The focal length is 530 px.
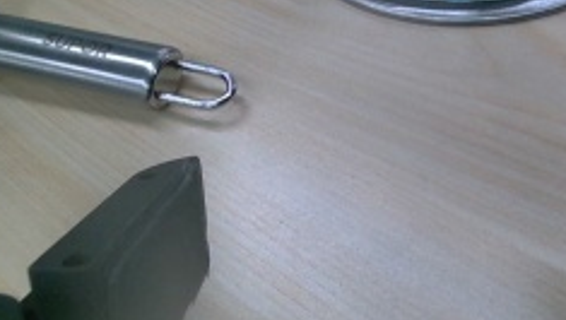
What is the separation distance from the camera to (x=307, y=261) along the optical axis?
13.6cm

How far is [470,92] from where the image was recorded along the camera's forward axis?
0.493ft

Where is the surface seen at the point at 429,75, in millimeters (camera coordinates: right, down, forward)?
(46, -26, 157)

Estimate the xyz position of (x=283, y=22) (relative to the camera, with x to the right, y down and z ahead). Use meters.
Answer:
(0.001, -0.048, 0.184)

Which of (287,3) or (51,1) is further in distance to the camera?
(51,1)

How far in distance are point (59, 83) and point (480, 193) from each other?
14.0 centimetres

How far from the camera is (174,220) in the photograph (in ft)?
0.288

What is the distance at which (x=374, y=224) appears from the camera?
0.448 feet

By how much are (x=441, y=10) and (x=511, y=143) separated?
5.5 centimetres

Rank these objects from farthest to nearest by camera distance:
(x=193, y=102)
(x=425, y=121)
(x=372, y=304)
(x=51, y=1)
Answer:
(x=51, y=1) > (x=193, y=102) > (x=425, y=121) > (x=372, y=304)

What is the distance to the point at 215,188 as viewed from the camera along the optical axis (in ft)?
0.509

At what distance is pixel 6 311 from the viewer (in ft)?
0.215

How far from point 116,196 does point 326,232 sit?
0.215ft

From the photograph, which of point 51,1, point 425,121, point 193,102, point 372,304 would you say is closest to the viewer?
point 372,304

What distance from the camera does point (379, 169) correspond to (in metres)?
0.145

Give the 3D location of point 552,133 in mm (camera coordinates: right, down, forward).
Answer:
(75, -7, 137)

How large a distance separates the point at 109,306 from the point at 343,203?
83mm

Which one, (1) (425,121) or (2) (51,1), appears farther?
(2) (51,1)

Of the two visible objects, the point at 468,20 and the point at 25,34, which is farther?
the point at 25,34

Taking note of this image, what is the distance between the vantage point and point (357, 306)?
12.6 cm

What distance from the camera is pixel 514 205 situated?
129 mm

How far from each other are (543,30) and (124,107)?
138mm
